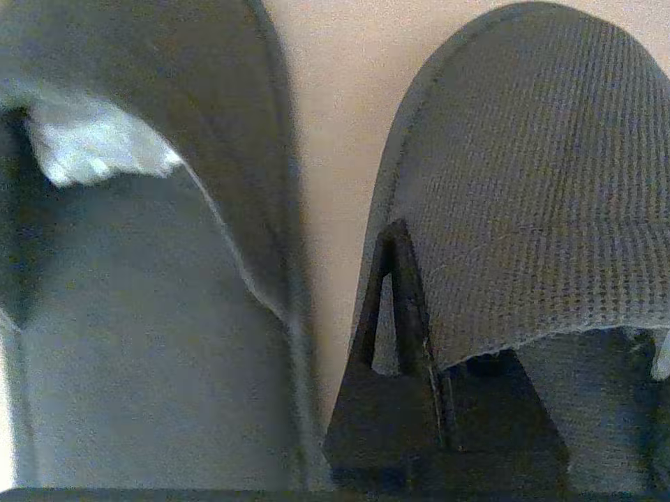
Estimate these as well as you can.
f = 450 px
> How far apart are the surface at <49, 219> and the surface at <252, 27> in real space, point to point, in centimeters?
The surface at <49, 219> and the surface at <252, 27> are 10 centimeters apart.
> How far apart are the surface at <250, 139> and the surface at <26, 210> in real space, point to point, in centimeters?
The surface at <250, 139> and the surface at <26, 210> are 9 centimeters apart.
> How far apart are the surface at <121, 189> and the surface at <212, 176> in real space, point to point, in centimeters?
The surface at <121, 189> and the surface at <212, 176> are 5 centimeters apart.
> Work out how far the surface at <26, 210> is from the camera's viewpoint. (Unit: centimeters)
The surface at <26, 210> is at a depth of 18 centimeters.
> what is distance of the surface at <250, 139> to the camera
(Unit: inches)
In camera coordinates, the surface at <250, 139> has a depth of 7 inches.
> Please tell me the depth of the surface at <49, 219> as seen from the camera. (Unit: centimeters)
The surface at <49, 219> sits 18 centimeters from the camera.
